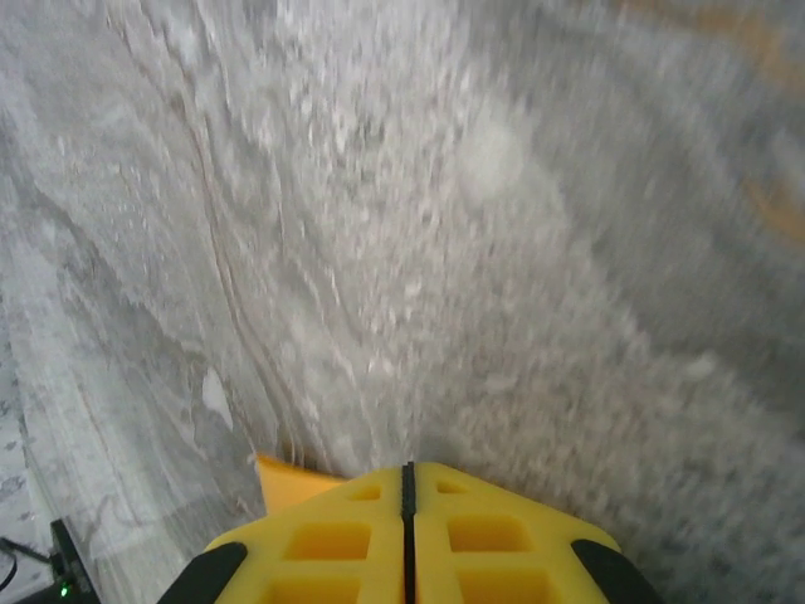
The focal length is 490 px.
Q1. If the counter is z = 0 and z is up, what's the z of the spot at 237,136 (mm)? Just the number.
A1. 0

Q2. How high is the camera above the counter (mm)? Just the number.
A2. 64

